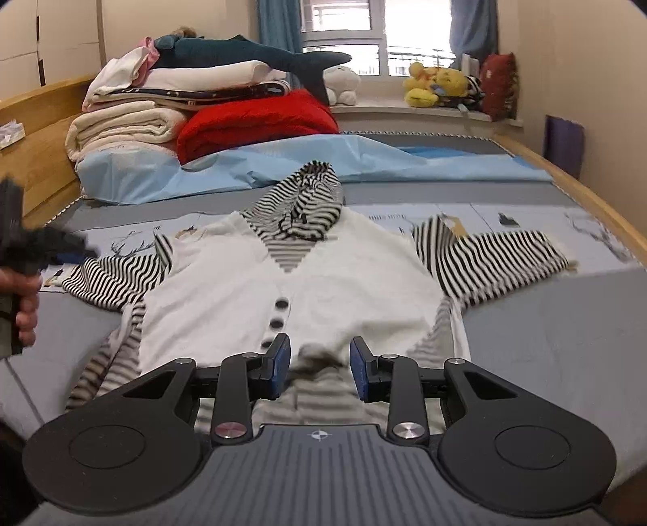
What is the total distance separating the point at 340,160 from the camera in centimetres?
85.3

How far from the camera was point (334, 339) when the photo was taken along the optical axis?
355 millimetres

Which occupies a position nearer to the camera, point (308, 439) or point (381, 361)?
point (308, 439)

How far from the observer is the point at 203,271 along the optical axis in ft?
1.774

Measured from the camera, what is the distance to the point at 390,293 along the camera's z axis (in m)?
0.456

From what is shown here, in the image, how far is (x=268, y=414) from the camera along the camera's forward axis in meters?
0.274

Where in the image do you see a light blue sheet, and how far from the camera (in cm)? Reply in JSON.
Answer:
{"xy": [283, 166], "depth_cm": 87.7}

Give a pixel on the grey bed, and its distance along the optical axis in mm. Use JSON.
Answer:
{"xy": [545, 343], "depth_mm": 344}

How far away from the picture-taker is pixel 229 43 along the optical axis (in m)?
0.903

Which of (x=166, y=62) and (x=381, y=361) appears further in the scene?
(x=166, y=62)

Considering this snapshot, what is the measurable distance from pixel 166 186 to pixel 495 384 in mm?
1091

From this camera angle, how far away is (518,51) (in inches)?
38.34

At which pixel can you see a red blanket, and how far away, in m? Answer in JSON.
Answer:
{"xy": [259, 121], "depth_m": 0.861}

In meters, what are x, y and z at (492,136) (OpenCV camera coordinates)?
(0.879, -0.695, 1.269)

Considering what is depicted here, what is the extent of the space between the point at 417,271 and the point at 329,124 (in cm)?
66.7

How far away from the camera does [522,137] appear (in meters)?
1.210

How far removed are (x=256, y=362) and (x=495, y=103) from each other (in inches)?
64.69

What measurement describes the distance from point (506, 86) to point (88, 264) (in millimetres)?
1800

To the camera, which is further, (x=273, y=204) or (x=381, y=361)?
(x=273, y=204)

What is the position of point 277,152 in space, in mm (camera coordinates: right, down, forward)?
(-139, -370, 887)
